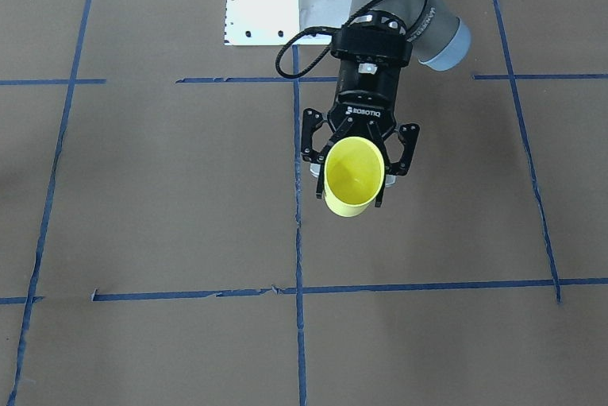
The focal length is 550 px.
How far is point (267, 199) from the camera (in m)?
0.895
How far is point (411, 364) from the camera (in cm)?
79.5
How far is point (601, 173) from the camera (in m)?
0.941
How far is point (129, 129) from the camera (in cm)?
93.6
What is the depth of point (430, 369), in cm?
79.6
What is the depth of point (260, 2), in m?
1.050
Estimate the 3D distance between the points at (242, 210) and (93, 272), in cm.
24.4
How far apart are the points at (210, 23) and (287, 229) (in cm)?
45.3
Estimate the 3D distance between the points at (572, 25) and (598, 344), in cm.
63.3
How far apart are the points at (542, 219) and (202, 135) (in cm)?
58.7
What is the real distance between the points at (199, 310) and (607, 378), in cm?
60.7
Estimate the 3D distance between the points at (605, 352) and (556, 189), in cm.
27.5
